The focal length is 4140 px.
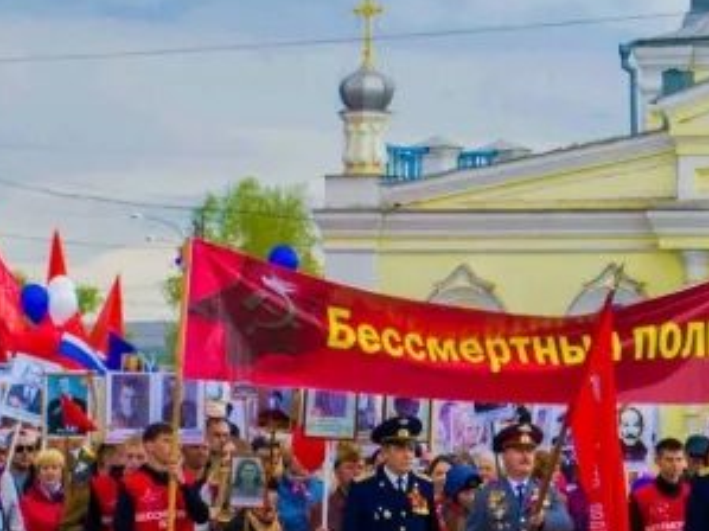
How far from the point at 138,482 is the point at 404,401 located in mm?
6335

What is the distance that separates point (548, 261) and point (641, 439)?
132ft

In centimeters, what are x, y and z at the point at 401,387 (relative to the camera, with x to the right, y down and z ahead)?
(28, 72, 2435)

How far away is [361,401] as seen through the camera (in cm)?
2900

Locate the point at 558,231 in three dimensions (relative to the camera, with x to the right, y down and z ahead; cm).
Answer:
(340, -57, 6903)

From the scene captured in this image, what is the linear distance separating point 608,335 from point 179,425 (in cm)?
253

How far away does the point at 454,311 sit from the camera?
24.2 m

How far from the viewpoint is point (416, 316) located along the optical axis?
2427 cm

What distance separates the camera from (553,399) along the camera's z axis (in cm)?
2420

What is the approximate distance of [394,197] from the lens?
7056 centimetres

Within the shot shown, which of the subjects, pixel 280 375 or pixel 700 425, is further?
pixel 700 425

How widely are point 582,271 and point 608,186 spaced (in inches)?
58.7

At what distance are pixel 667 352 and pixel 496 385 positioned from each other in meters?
1.08

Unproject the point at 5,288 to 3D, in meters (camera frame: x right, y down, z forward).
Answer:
(-2.97, 0.19, 35.27)

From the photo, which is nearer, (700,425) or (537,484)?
(537,484)

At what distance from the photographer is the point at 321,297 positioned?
24322mm

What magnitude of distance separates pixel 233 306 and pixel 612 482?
2.59m

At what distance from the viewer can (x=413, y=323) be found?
2428 cm

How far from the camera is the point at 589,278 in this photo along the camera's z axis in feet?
226

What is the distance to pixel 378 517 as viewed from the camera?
22772mm
